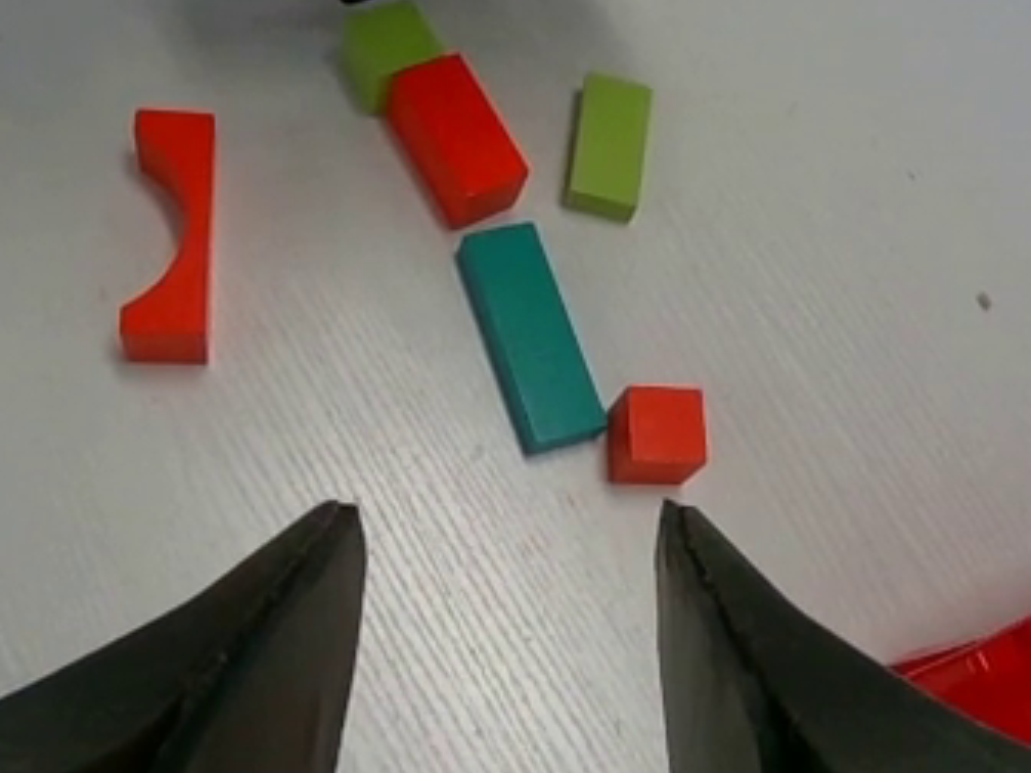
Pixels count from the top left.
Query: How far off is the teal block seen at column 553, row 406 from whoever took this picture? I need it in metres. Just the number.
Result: 0.384
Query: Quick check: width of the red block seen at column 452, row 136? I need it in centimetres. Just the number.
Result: 3.2
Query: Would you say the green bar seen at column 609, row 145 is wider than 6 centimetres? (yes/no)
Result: no
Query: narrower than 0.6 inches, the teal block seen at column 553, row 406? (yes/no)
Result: no
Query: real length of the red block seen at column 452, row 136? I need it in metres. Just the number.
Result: 0.054
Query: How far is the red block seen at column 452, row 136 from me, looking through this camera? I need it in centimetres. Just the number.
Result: 39.4
